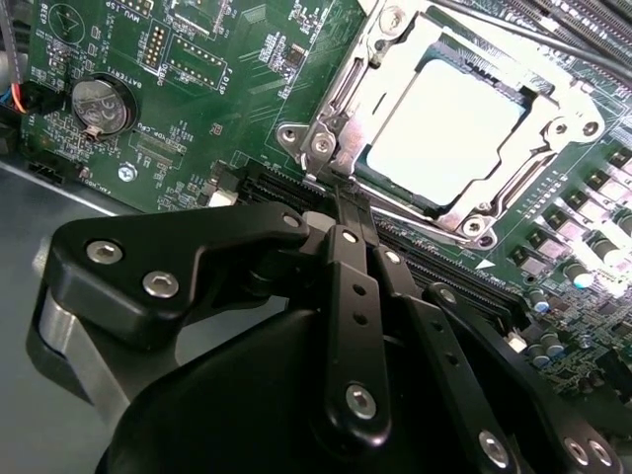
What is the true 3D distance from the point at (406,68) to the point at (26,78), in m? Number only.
0.139
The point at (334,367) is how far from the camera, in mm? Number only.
68
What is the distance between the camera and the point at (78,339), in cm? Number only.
7.0
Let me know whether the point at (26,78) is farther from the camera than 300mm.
No
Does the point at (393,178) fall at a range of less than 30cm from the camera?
Yes
